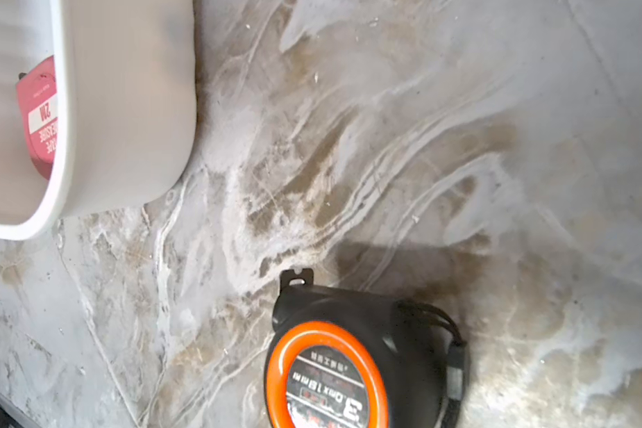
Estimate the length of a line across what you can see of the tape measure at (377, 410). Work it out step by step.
True span ≈ 6.2 cm
Endpoints: (265, 387), (454, 427)
Span in pixels = √((454 − 265)² + (427 − 387)²) = 193 px
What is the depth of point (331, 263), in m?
0.178
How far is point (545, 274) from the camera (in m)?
0.135
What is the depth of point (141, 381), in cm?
25.8
